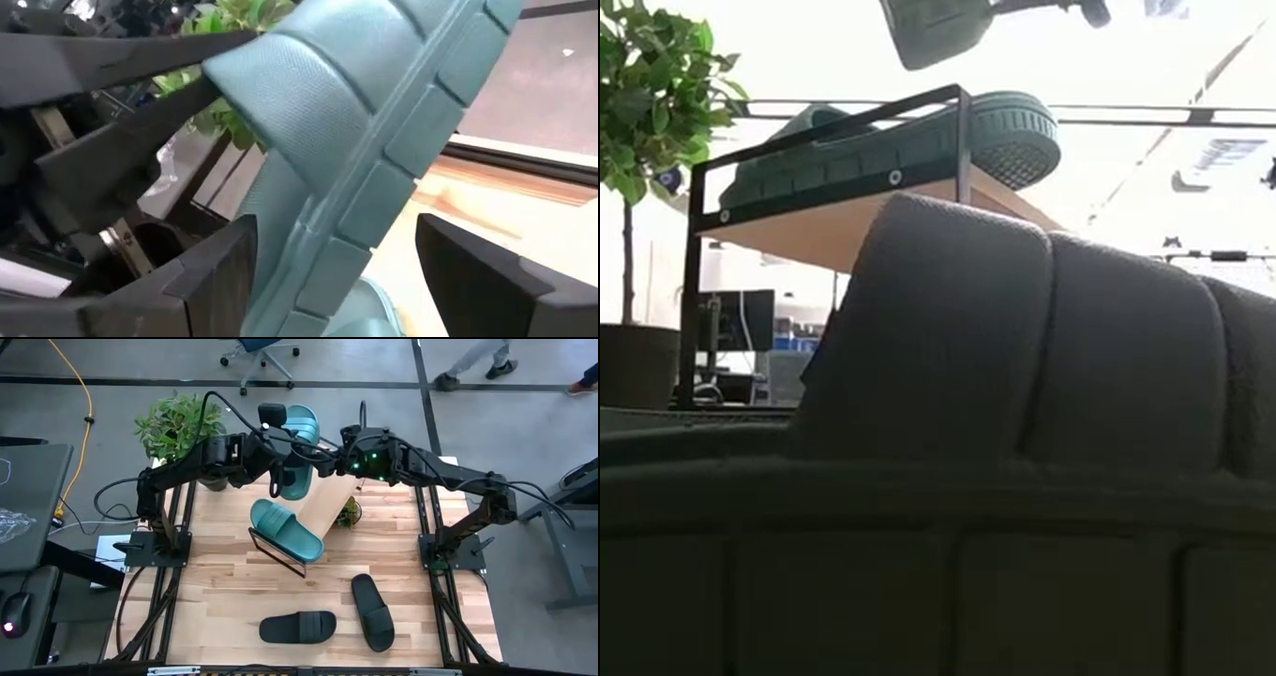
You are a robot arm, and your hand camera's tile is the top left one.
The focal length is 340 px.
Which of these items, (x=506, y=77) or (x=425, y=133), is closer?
(x=425, y=133)

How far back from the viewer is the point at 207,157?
0.971 metres

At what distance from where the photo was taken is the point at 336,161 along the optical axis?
105 millimetres

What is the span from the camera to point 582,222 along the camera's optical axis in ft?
0.897

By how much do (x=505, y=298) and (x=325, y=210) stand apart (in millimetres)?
56

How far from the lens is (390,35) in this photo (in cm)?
10.1

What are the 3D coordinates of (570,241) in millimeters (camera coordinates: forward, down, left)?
(272, 60, -225)

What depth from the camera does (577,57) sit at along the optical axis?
61.09 inches

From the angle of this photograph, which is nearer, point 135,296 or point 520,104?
point 135,296

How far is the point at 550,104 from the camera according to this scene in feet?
4.953

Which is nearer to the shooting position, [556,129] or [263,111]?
[263,111]

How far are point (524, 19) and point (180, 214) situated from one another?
2136 millimetres

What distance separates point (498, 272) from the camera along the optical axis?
6.6cm

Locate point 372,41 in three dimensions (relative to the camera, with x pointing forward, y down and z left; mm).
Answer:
(101, -38, -22)

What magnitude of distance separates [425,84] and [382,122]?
0.018 meters

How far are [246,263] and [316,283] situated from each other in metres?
0.035

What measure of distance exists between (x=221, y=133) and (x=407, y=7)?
0.331 m

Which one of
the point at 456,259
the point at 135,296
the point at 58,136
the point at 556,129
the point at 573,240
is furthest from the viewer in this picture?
the point at 556,129

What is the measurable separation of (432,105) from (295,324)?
0.088 metres

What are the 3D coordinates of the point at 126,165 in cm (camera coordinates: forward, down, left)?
(13.0, -0.1, 6.5)

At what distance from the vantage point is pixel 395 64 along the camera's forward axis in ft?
0.334

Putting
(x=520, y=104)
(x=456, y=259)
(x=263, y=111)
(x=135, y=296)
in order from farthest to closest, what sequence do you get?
(x=520, y=104) > (x=263, y=111) > (x=456, y=259) > (x=135, y=296)

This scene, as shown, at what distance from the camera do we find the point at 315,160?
104mm
